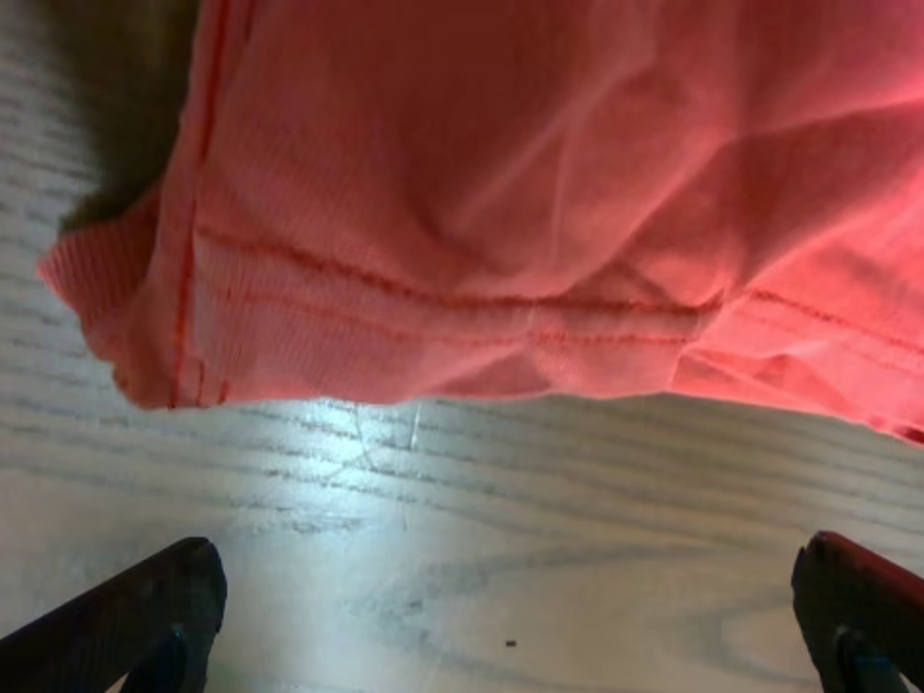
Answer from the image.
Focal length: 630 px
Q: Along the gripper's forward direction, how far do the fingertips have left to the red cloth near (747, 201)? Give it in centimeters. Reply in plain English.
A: Ignoring sideways offset, the red cloth near (747, 201) is ahead of the fingertips along the tool axis by 4.2 centimeters.
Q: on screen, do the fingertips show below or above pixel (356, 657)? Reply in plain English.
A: The fingertips appear above pixel (356, 657) in the shot.
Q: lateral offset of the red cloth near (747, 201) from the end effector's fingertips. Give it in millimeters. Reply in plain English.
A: To line the gripper up with the red cloth near (747, 201), it needs to move 43 millimeters to the right.
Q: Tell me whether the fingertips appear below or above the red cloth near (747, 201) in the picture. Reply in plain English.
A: In the picture, the fingertips are below the red cloth near (747, 201).
